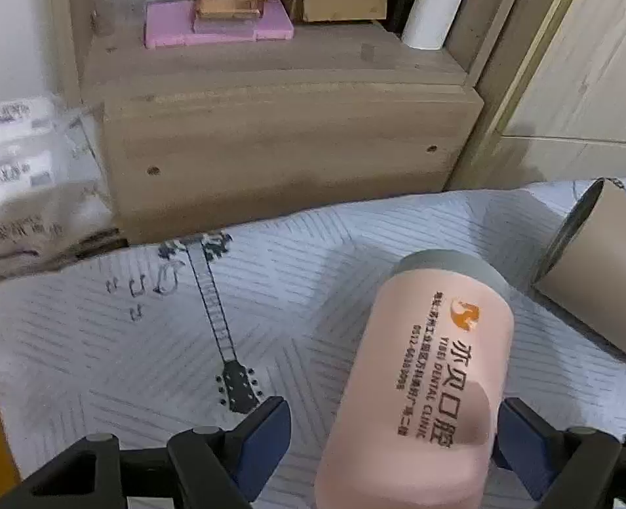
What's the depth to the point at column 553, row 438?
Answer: That's 9.5 cm.
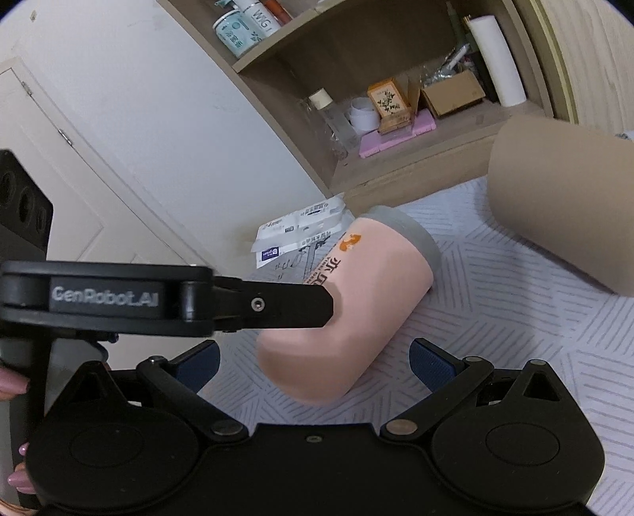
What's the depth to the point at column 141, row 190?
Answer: That's 107.4 cm.
